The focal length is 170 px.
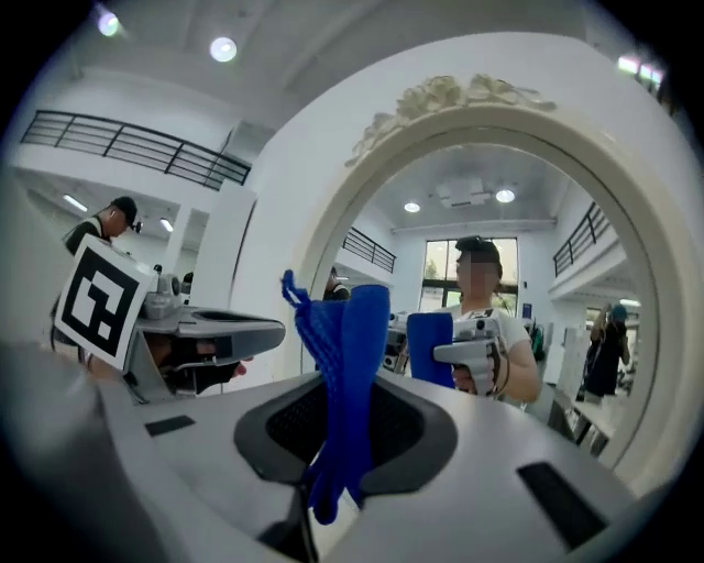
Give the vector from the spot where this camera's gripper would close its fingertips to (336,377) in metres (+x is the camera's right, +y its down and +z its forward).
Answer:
(-0.002, -0.002, -0.023)

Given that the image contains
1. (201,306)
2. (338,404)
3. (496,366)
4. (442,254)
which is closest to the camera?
(338,404)

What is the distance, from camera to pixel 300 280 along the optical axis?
0.28 metres

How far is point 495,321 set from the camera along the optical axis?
199 millimetres

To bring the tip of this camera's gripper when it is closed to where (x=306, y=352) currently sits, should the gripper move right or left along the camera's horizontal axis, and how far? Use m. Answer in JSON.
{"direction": "left", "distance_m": 0.077}

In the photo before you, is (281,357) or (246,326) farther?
(281,357)

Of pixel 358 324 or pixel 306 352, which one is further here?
pixel 306 352

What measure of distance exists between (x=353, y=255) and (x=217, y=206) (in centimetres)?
435.4

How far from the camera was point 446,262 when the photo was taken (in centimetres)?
584.0

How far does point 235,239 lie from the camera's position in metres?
0.89

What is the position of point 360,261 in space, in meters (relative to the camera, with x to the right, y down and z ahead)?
(0.251, -0.761, 5.253)

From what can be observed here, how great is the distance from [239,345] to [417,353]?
21.9 cm

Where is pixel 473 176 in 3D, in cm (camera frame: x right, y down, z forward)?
(345.0, -309.6, 361.2)

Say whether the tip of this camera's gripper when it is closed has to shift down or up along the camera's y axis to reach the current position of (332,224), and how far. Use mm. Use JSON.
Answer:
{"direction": "up", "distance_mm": 157}

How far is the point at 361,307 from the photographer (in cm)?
9.5

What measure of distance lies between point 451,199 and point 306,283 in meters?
6.15

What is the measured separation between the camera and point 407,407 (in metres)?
0.06

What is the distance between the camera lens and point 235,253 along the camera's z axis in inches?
35.49

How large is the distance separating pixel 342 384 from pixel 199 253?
1.12 metres

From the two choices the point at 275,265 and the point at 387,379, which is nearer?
the point at 387,379

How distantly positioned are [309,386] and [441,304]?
660.8 cm

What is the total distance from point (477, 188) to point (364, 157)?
5904 mm

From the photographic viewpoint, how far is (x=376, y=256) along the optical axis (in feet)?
19.15

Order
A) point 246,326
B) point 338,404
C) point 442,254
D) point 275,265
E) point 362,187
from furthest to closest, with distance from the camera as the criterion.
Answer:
1. point 442,254
2. point 275,265
3. point 362,187
4. point 246,326
5. point 338,404

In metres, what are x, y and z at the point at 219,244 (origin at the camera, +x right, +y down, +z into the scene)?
(-0.794, -0.242, 0.824)

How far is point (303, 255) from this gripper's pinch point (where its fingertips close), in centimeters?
21.2

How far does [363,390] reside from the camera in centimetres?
7.8
